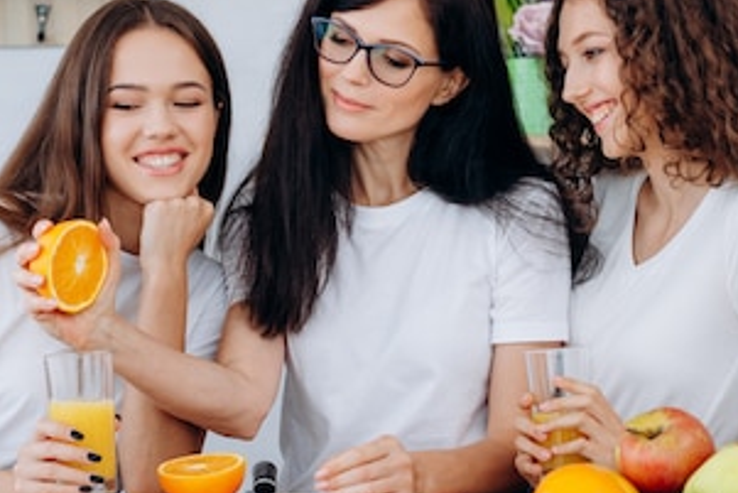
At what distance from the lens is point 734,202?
6.19ft

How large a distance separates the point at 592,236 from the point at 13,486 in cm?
85

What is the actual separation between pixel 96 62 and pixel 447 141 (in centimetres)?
42

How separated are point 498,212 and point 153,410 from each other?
0.46 meters

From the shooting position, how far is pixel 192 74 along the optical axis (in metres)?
1.91

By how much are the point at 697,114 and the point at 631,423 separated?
0.51 meters

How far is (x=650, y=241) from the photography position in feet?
6.49

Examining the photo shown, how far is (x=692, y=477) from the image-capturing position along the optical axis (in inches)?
56.5

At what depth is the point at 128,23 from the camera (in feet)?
6.26

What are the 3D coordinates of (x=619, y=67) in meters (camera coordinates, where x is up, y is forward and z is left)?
(0.20, 1.88, -0.28)

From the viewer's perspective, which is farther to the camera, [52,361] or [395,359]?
[395,359]

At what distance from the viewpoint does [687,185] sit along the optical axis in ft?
6.41

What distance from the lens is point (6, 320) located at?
6.12 ft

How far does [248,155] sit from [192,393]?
4.83 feet

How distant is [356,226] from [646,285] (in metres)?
0.34

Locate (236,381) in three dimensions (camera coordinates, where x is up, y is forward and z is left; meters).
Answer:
(-0.15, 1.84, 0.15)

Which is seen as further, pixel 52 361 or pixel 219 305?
pixel 219 305

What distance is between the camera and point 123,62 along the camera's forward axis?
1.89 meters

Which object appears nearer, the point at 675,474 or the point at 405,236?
the point at 675,474

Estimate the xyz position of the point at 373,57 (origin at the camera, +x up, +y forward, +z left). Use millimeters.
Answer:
(213, 1872, -6)

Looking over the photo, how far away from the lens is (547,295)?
192 centimetres
